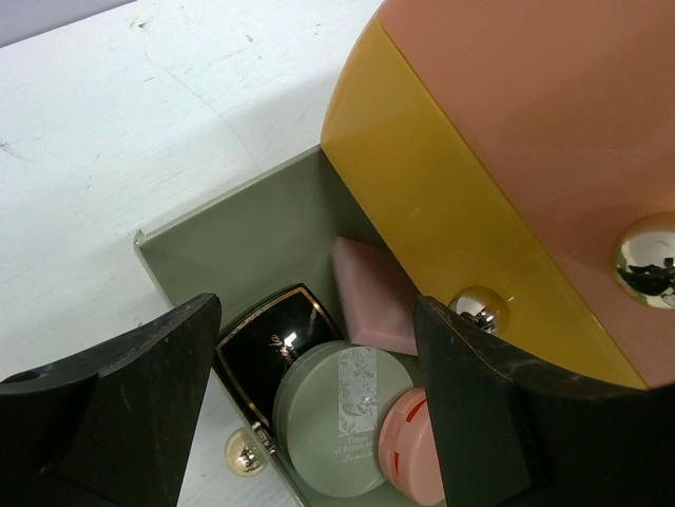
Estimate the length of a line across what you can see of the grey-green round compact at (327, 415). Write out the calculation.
Physical size ≈ 5.5 cm
Endpoints: (276, 400), (378, 430)
Size in the image = √((378 − 276)² + (430 − 400)²) = 106 px
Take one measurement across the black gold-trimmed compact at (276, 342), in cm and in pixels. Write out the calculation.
Physical size ≈ 6.7 cm
Endpoints: (236, 397), (312, 295)
Size in the image = √((312 − 236)² + (397 − 295)²) = 127 px
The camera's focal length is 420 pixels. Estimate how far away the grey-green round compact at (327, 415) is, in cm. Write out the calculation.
Distance = focal length × physical size ÷ size in the image = 420 × 5.5 ÷ 106 = 21.8 cm
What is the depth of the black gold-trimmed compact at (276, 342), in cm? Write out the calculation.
Distance = focal length × physical size ÷ size in the image = 420 × 6.7 ÷ 127 = 22.2 cm
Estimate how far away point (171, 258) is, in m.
0.19
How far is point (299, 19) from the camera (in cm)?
34.9
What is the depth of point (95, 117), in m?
0.28
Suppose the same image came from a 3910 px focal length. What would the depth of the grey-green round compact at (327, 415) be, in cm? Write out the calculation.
Distance = focal length × physical size ÷ size in the image = 3910 × 5.5 ÷ 106 = 202.9 cm
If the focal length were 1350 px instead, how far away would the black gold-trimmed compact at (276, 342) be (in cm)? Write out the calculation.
Distance = focal length × physical size ÷ size in the image = 1350 × 6.7 ÷ 127 = 71.2 cm
